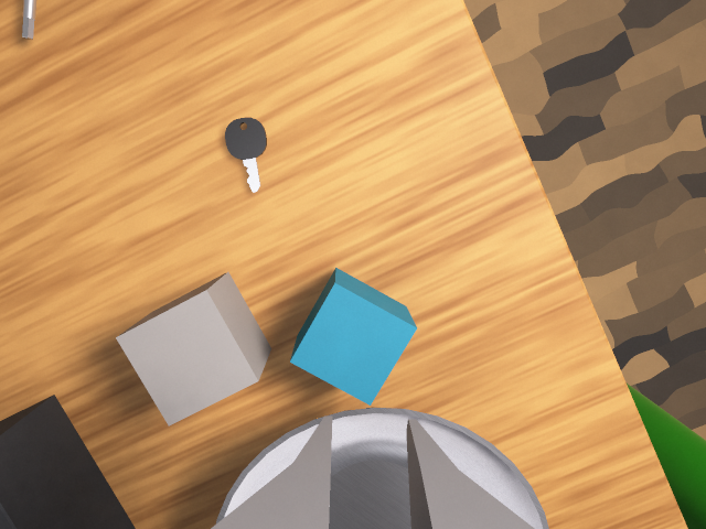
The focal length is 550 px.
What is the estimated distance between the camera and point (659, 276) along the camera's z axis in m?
1.17

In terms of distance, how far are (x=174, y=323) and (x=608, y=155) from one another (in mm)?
1085

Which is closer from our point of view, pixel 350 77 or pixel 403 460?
pixel 350 77

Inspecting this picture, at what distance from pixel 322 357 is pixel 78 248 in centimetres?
15.6

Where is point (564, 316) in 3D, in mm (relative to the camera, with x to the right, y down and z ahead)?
(119, 30, 317)

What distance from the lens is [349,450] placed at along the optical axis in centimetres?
32.2

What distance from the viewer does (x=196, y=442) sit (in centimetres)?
32.5

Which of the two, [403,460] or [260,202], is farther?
[403,460]

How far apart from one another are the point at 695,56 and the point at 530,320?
106.3 cm

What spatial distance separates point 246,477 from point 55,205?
0.603ft

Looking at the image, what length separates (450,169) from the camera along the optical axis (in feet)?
0.99

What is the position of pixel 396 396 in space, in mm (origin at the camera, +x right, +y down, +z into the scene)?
(25, 77, 323)

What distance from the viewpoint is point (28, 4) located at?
0.27 metres

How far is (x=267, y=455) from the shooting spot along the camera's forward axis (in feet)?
0.92

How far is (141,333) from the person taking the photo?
0.855 feet

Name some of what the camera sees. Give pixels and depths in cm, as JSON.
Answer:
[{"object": "block", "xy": [196, 348], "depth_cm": 26.2}, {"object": "key", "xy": [247, 146], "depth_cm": 29.4}, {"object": "cube", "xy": [353, 336], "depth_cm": 26.9}]

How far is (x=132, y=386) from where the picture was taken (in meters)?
0.32
